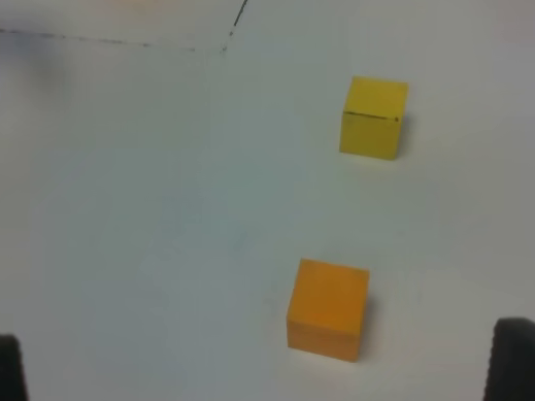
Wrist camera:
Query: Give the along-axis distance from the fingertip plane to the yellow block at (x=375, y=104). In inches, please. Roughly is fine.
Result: roughly 13 in
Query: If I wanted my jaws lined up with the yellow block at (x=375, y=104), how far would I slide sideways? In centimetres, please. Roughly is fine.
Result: 11 cm to the right
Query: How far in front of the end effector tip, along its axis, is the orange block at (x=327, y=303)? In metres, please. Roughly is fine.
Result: roughly 0.20 m
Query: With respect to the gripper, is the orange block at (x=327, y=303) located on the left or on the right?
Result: right
